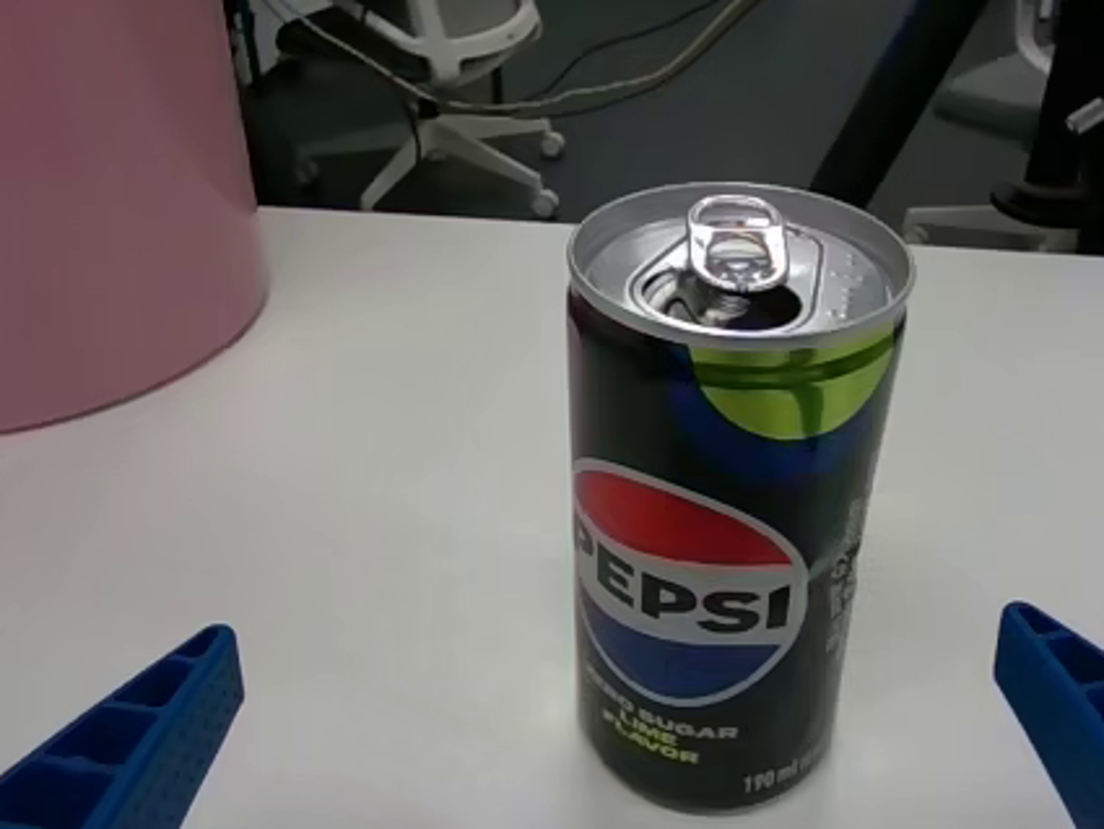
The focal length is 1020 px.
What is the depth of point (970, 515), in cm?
25.9
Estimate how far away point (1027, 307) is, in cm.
35.1
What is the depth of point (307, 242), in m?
0.395
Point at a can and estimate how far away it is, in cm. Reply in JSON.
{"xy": [736, 489], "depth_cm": 14.6}
